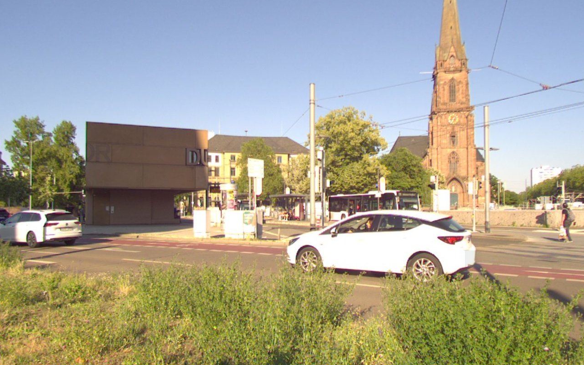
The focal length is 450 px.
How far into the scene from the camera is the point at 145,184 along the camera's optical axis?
34.4 meters

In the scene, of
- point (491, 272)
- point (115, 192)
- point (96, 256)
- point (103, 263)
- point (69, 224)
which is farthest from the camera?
point (115, 192)

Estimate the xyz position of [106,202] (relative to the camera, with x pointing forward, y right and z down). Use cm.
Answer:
(3653, -1518, 159)

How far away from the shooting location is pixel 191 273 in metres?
10.6

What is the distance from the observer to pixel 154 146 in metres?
34.8

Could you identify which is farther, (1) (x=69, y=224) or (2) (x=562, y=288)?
(1) (x=69, y=224)

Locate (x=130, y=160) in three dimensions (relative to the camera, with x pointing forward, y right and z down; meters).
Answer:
(34.03, -12.29, -1.60)

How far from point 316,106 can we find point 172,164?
17.4 metres

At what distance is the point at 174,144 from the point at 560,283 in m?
30.6

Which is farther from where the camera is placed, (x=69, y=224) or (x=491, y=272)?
(x=69, y=224)

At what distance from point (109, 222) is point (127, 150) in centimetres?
649

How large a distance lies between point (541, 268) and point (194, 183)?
93.0ft

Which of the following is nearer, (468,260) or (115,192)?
(468,260)

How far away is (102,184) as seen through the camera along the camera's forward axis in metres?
33.1

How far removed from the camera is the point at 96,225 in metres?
36.1

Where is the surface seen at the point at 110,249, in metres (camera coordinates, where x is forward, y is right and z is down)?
(16.65, -6.78, 2.43)

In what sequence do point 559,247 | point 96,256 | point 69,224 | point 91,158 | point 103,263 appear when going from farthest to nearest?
point 91,158
point 559,247
point 69,224
point 96,256
point 103,263

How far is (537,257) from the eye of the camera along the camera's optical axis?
1434cm

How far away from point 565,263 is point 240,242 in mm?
11106

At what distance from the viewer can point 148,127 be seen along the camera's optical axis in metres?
34.7

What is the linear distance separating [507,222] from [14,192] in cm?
4613

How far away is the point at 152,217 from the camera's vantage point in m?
38.3

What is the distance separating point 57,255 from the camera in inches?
591
